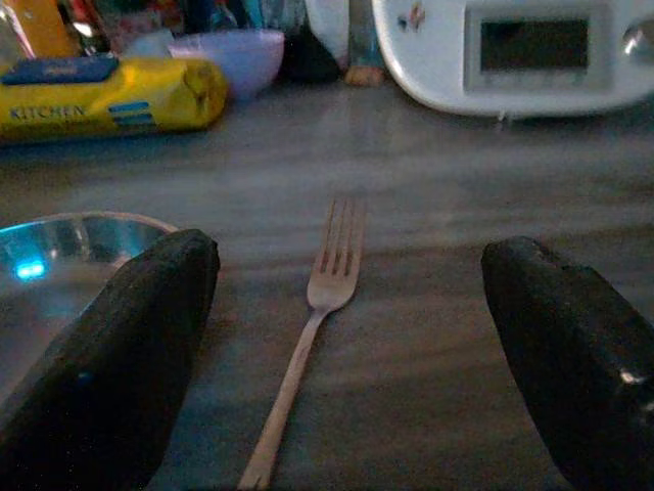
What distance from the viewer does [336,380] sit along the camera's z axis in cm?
15.0

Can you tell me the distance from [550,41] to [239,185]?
28.8 cm

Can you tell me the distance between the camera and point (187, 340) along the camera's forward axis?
0.262 feet

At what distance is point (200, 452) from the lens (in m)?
0.129

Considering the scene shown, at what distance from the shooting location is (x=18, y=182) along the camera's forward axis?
317mm

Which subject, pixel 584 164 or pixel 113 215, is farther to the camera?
pixel 584 164

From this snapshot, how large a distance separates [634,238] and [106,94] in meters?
0.395

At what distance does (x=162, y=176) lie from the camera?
31.4cm

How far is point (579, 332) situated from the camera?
0.211 feet

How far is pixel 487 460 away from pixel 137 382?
10.6cm

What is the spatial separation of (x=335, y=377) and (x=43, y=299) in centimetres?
13.8

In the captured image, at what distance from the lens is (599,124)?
0.363 m

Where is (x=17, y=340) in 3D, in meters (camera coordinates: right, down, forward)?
(-0.128, 0.041, 0.170)

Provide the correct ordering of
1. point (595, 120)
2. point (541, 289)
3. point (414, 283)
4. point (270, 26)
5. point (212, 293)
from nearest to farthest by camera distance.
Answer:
point (541, 289), point (212, 293), point (414, 283), point (595, 120), point (270, 26)

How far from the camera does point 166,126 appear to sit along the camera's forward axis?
36.7 centimetres

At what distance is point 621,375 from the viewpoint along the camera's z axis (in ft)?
0.186

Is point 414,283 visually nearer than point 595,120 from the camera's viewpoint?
Yes

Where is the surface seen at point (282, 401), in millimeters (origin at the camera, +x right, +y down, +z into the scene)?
(-16, 55, 142)

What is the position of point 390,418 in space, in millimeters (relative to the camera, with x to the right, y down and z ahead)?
(21, 59, 136)

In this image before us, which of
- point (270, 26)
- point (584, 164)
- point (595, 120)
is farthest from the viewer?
point (270, 26)

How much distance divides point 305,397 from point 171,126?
0.303 meters

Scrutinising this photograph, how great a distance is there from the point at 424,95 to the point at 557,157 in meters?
0.121
